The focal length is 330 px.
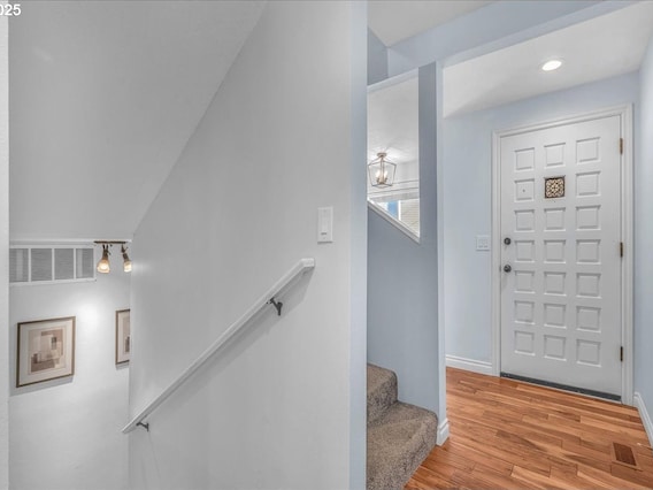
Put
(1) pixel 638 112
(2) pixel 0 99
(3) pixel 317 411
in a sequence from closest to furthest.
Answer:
(2) pixel 0 99
(3) pixel 317 411
(1) pixel 638 112

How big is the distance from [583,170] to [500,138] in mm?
725

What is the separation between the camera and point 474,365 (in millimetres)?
3139

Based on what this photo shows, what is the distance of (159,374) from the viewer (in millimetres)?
2335

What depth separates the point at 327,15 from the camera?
1.27 metres

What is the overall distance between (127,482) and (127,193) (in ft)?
11.0

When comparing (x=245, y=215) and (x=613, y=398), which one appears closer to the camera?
(x=245, y=215)

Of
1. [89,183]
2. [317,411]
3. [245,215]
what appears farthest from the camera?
[89,183]

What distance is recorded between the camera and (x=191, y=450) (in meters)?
1.96

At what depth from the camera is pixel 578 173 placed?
270 cm

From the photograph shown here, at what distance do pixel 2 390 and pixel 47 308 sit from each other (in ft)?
11.9

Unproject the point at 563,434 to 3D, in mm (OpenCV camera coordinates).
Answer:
(1515, 1205, 2084)

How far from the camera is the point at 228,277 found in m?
1.71

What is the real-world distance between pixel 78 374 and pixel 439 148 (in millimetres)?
4064

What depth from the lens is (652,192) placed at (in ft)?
6.50

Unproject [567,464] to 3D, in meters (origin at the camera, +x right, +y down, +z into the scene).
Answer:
(1.33, 1.21, 1.80)

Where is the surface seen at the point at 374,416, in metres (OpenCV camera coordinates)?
(0.28, 1.02, 1.96)

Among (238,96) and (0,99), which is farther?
(238,96)

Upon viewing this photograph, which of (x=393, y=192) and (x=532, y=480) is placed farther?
(x=393, y=192)

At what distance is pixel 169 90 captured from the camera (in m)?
1.74

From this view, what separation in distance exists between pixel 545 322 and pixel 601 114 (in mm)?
1757

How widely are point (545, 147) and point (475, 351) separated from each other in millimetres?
1941

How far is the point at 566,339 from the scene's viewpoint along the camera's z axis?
2744 mm
